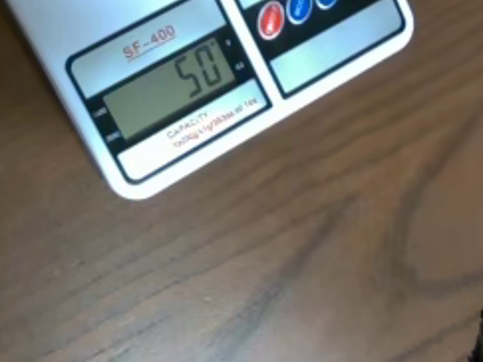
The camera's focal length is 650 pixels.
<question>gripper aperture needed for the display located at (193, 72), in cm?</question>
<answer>About 1.9 cm</answer>
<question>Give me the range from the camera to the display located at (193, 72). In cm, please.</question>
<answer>About 25.4 cm</answer>
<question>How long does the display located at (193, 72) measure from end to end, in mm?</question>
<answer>About 50 mm</answer>
